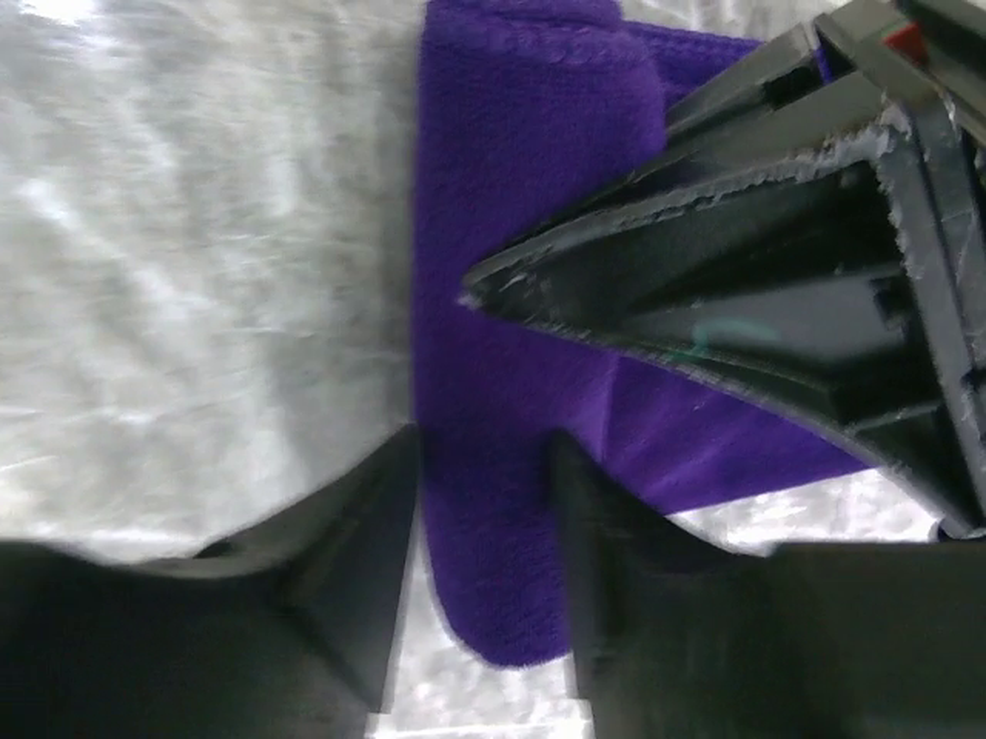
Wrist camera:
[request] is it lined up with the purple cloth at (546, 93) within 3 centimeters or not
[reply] Nope.
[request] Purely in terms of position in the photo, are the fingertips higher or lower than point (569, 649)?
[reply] Higher.
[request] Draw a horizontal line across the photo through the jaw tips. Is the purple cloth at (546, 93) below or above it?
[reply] Above.
